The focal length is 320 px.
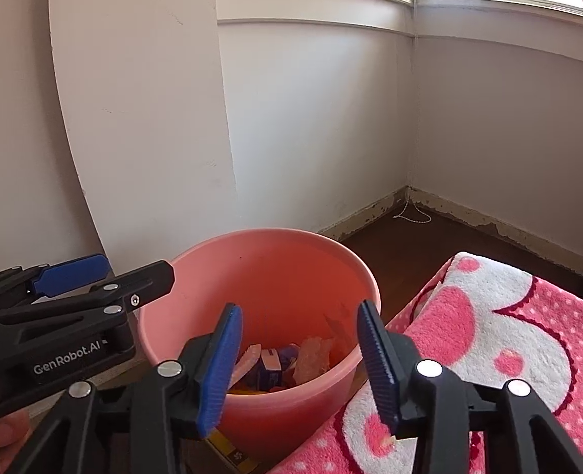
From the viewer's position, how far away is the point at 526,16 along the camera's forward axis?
656 millimetres

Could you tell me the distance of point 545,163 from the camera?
0.89 m

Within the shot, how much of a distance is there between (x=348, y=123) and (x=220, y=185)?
0.68 m

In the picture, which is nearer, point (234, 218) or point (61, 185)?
point (61, 185)

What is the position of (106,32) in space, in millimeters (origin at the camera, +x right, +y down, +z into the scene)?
(-270, -292, 326)

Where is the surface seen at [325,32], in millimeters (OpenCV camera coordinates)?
(105, -641, 837)

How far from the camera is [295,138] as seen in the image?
37.39 inches

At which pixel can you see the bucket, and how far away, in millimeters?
[257,238], 377 millimeters

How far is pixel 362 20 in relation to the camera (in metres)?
0.87

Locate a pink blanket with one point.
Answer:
[554,377]

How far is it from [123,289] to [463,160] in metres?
1.38

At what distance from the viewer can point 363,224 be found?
52.65 inches

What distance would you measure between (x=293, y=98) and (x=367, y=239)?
651 mm

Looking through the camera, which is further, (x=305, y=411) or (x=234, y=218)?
(x=234, y=218)

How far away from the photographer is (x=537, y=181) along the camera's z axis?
952mm

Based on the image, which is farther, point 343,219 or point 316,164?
point 343,219

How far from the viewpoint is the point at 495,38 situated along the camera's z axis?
80.5 cm

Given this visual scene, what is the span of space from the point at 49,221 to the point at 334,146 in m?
0.91

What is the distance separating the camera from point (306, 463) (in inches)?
6.63
